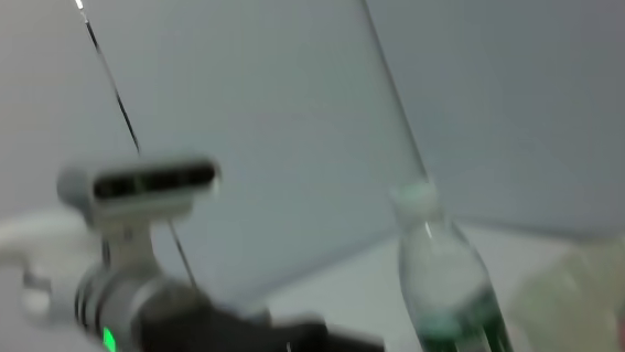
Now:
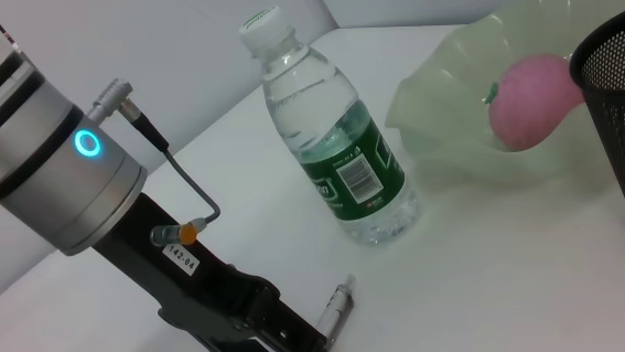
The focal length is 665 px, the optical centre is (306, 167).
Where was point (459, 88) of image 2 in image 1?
[582, 299]
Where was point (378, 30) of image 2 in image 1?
[488, 228]
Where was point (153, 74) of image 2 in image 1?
[264, 222]
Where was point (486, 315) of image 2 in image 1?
out of view
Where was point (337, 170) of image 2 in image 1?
[457, 349]
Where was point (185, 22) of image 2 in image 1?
[305, 182]
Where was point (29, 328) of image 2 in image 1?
out of view
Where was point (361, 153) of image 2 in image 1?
[484, 338]
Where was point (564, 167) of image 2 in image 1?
out of view
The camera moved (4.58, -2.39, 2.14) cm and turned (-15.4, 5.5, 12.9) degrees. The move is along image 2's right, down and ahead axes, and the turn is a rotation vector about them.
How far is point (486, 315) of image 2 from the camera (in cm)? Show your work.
In image 1: out of view, so can't triangulate
Depth ≈ 36.9 cm
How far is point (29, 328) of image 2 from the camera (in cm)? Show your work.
In image 1: out of view, so can't triangulate
Depth ≈ 68.3 cm
